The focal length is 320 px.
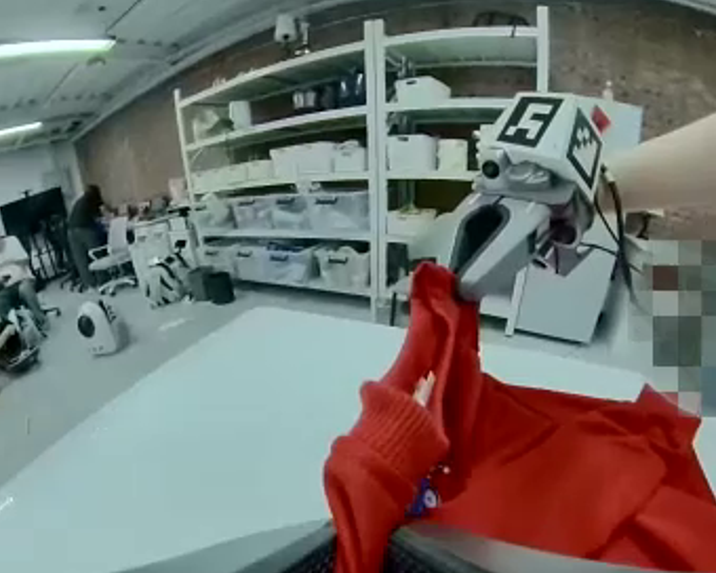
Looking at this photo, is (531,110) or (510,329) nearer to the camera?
(531,110)

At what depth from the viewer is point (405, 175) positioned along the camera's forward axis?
2102mm

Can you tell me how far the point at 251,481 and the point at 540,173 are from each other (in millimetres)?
373

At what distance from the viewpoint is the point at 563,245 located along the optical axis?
0.264m

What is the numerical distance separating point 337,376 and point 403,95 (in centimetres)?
207.3

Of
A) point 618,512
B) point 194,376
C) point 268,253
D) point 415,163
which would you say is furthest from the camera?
point 268,253

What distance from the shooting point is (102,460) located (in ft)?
0.875

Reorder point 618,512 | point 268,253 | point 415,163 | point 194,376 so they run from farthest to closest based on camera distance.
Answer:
point 268,253 → point 415,163 → point 194,376 → point 618,512

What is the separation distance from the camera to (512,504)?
0.198 metres

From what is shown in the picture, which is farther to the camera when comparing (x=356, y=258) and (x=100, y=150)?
(x=100, y=150)

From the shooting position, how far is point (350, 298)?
2.747 m

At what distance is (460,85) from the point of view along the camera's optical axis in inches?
91.11

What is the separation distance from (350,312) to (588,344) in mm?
1773

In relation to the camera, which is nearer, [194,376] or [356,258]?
[194,376]

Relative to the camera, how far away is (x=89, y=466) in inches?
10.05

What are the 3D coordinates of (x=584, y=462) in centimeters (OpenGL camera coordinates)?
(21.2, -15.2, -22.3)

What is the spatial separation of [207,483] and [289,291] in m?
2.744

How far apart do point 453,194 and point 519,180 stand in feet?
8.074

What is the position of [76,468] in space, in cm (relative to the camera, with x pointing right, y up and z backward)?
(-32.7, -18.7, -25.1)

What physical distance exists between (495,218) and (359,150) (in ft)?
6.964

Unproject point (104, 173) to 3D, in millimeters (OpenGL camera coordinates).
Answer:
(-4368, 2192, -4779)

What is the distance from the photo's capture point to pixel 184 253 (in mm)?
3312

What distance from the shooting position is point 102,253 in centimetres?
365.1
